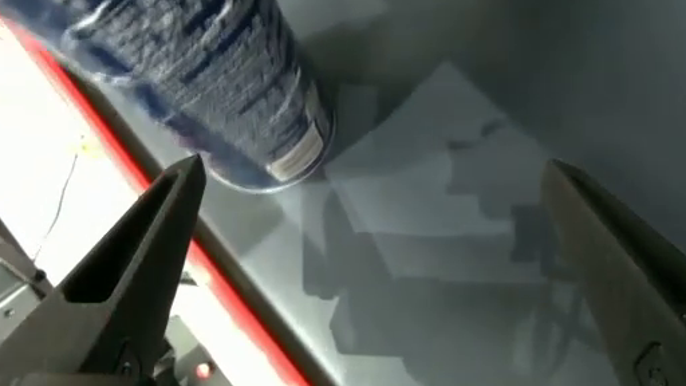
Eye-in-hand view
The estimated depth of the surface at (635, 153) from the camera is 213 millimeters.
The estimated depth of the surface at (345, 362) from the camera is 208 millimeters.
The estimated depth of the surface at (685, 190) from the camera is 207 millimeters.
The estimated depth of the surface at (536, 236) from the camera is 213 millimeters.
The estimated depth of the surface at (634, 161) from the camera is 212 millimeters.
